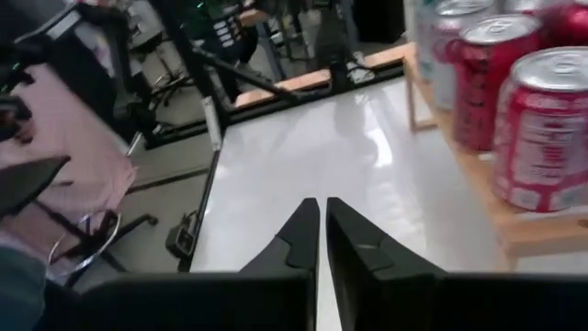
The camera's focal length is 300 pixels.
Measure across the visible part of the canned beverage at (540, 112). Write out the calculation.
Actual size ≈ 12.6 cm
Edges: (540, 51), (540, 211)
Size in pixels = 211 − 51 = 160 px
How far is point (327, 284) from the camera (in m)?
0.450
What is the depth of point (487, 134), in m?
0.296
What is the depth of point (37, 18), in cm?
203.4
